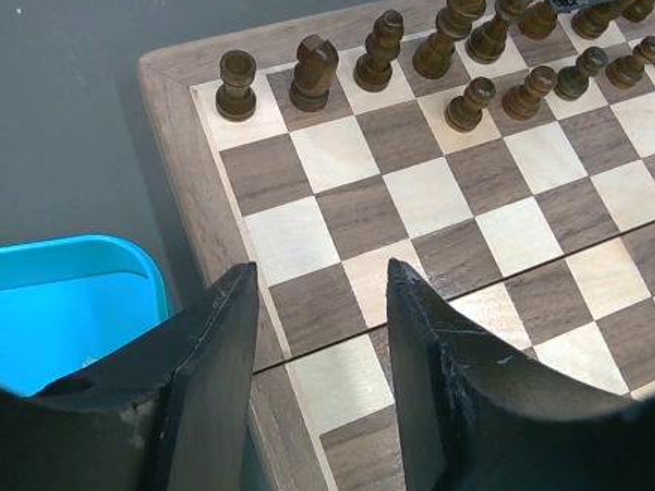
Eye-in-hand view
**Which one is deeper in the image, the spot at pixel (486,334) or the spot at pixel (339,144)? Reply in plain English.**
Of the spot at pixel (339,144) and the spot at pixel (486,334), the one farther from the camera is the spot at pixel (339,144).

**Is it the spot at pixel (177,415) or the spot at pixel (215,226) that's farther from the camera? Reply in plain English.**
Between the spot at pixel (177,415) and the spot at pixel (215,226), the object deeper in the scene is the spot at pixel (215,226).

**Tell me how far into the scene the spot at pixel (215,41) sits, measured from the camera. Reply in plain English.**
The depth of the spot at pixel (215,41) is 25.2 cm.

**The spot at pixel (243,122) is how far from the camera? Reply in plain English.**
The image puts the spot at pixel (243,122) at a depth of 24.3 cm.

